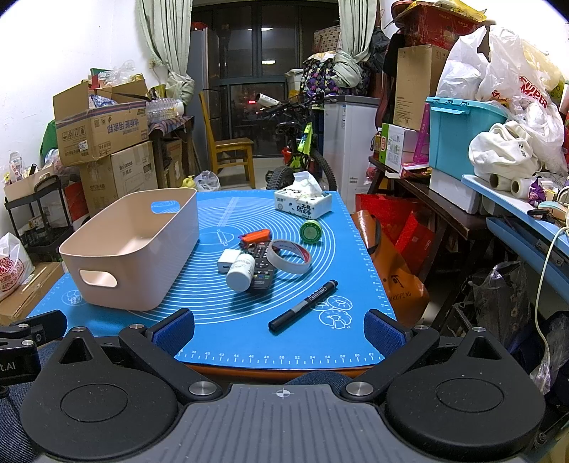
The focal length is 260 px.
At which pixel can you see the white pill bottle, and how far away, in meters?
[242,272], 0.389 meters

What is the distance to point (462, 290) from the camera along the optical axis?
745 mm

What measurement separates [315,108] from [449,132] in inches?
58.80

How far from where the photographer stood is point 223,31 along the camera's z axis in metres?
2.48

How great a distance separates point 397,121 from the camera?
1.16 meters

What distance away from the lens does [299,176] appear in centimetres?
75.2

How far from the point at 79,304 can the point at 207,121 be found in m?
2.00

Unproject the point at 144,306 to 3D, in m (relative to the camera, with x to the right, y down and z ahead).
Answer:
(-0.225, 0.090, 0.380)

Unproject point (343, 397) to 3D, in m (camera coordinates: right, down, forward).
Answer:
(0.014, 0.035, 0.056)

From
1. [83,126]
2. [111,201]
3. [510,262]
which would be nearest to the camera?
[510,262]

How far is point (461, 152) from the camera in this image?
677mm

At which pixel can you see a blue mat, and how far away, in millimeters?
[249,321], 385 millimeters

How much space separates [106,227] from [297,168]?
0.95 metres

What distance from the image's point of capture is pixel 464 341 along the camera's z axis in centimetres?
7.2

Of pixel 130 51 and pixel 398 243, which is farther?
pixel 130 51

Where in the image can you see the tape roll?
(290, 256)

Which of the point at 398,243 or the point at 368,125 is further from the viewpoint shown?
the point at 368,125

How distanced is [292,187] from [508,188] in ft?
1.97

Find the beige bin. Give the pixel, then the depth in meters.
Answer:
(142, 249), 0.336 meters

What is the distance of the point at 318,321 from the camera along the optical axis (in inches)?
15.06

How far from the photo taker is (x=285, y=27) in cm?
250.6
